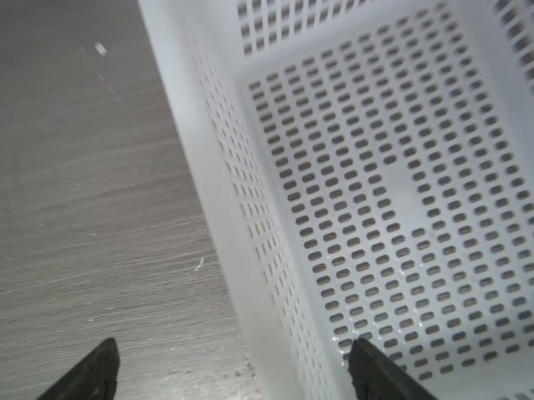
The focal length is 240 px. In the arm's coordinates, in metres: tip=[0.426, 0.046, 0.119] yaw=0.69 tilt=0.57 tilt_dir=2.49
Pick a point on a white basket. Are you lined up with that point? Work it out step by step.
White basket: at (191, 146)
Where the gripper would land: (254, 289)
Gap right in the image: about -0.019 m
Gap up in the image: about 0.076 m
Image right, in the arm's axes = (cos(yaw), sin(yaw)) = (cos(0.69), sin(0.69)) = (0.771, 0.637)
Image up, in the arm's axes = (-sin(yaw), cos(yaw)) = (-0.637, 0.771)
Move = gap right * image right + gap up * image up = -0.019 * (0.771, 0.637) + 0.076 * (-0.637, 0.771) = (-0.063, 0.046) m
Goal = tip + move = (0.426, 0.046) + (-0.063, 0.046) = (0.363, 0.092) m
Length of the move = sqrt((-0.063)^2 + 0.046^2) = 0.078 m
Lined up (within 0.02 m)? 0.078 >= 0.02, so no
